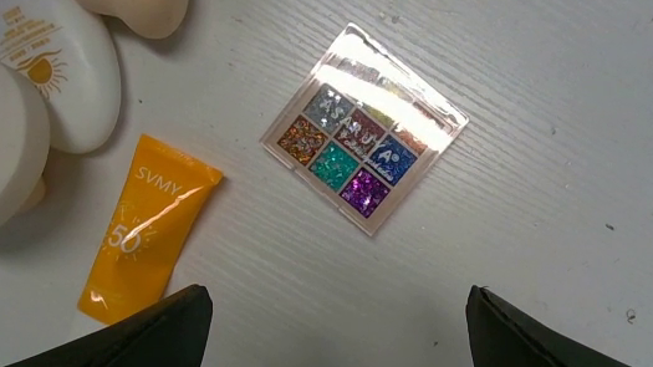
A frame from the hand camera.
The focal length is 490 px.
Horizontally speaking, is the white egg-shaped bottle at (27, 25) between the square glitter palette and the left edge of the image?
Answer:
Yes
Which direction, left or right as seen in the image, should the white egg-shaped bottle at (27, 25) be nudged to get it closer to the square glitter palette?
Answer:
Right
